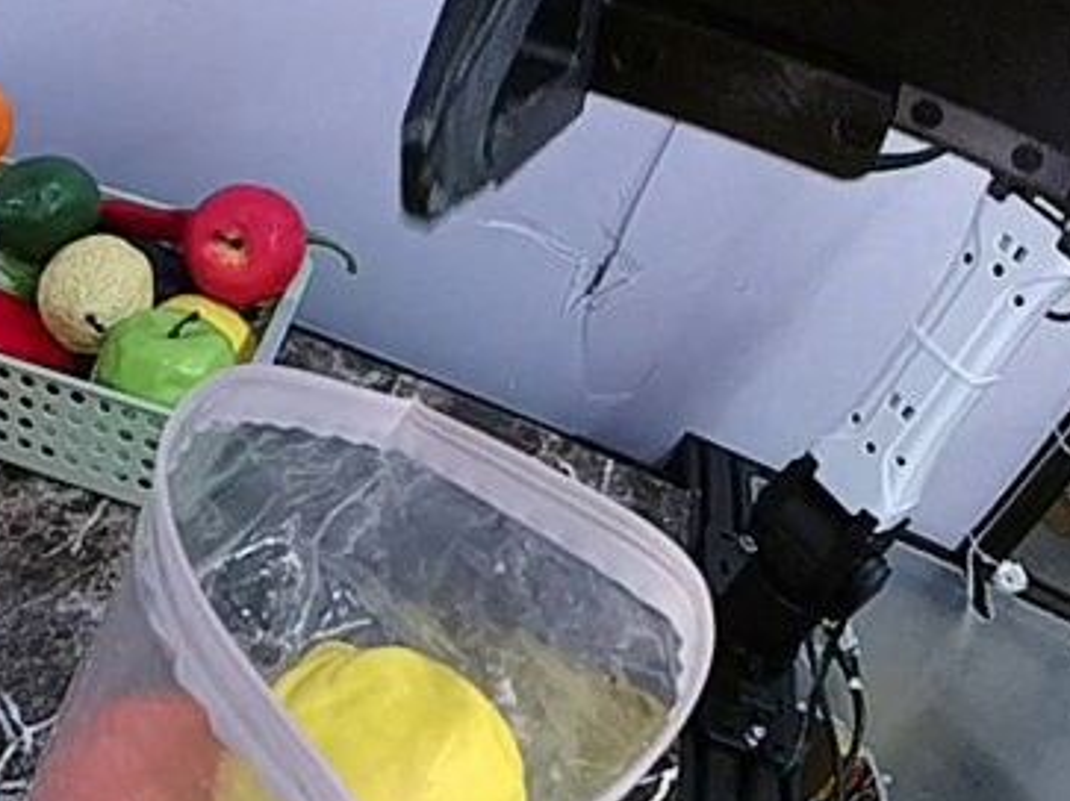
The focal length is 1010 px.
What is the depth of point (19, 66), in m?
0.725
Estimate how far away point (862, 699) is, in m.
0.609
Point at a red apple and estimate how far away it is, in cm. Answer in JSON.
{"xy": [246, 234], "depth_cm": 58.3}
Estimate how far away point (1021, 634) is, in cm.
75.9
